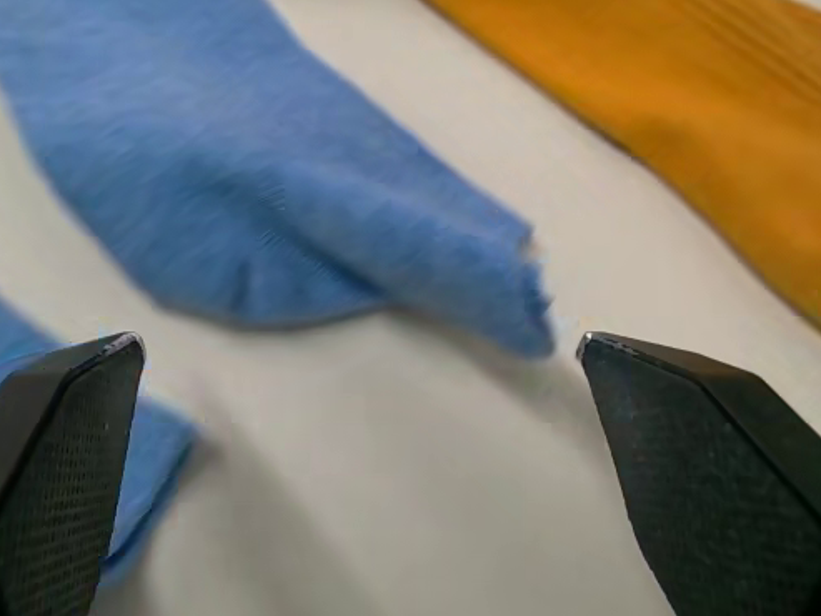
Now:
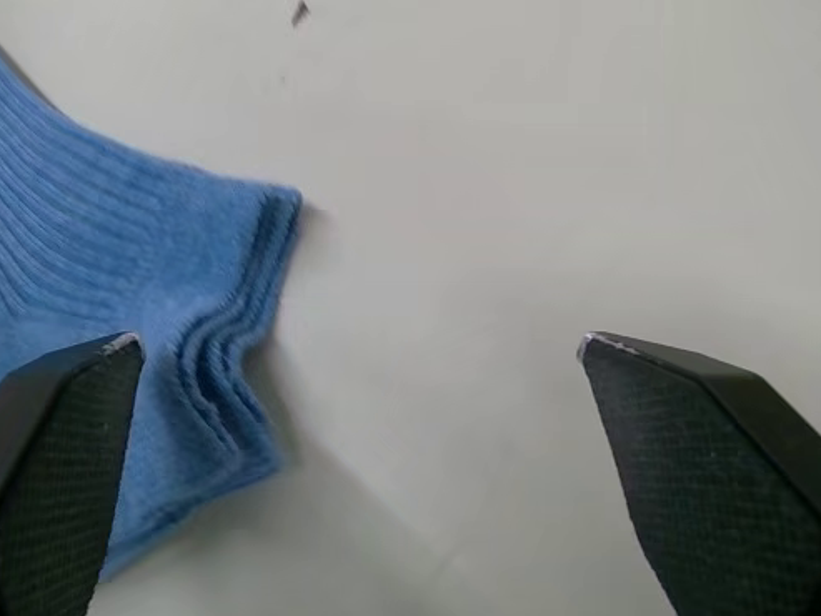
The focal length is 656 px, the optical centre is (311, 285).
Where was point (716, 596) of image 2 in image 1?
on the gripper
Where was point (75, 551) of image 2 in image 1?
on the gripper
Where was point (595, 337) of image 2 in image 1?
on the gripper
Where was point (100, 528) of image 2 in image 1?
on the gripper
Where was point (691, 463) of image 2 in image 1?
on the gripper
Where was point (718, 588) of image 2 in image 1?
on the gripper
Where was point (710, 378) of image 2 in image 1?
on the gripper
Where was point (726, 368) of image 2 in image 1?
on the gripper
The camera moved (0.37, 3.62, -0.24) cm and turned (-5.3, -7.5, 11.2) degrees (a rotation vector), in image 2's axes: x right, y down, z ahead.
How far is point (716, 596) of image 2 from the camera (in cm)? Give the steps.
In image 1: it moves with the camera, so can't triangulate
Estimated depth ~ 7.2 cm
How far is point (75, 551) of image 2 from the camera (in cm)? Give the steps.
In image 1: it moves with the camera, so can't triangulate
Estimated depth ~ 7.3 cm
